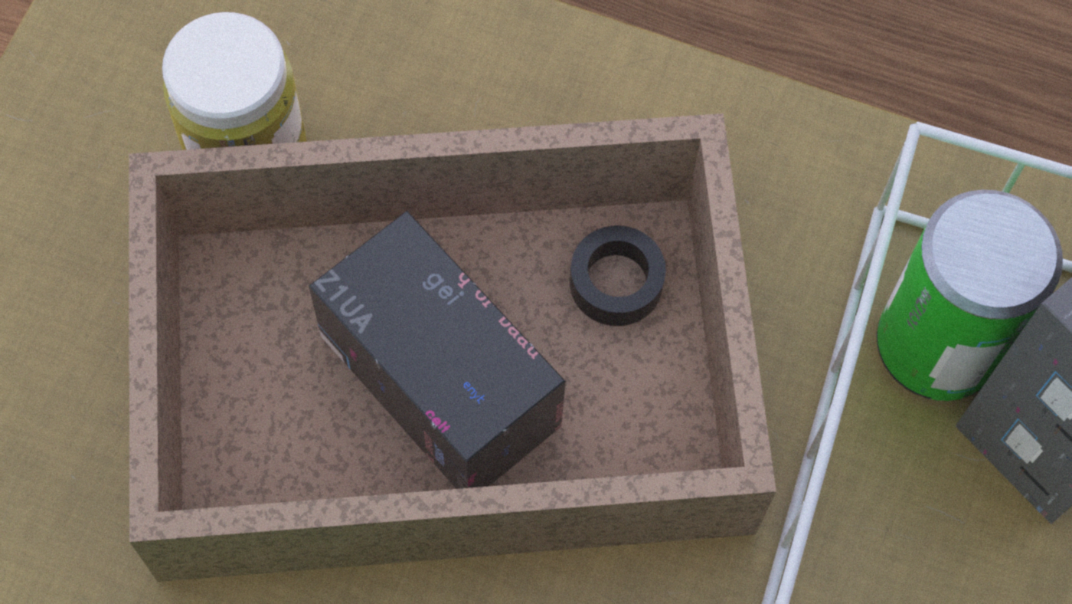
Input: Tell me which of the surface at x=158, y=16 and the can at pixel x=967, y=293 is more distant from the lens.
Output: surface at x=158, y=16
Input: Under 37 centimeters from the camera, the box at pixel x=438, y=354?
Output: No.
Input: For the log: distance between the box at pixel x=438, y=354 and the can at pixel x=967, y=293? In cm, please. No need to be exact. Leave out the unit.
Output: 25
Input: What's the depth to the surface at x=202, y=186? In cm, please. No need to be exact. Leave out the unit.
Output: 94
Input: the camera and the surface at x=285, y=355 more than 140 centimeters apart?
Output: No.
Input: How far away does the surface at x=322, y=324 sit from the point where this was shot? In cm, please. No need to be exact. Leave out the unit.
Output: 94
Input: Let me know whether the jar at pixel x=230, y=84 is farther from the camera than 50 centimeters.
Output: Yes.
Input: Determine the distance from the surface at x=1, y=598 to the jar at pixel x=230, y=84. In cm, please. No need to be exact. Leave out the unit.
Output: 28
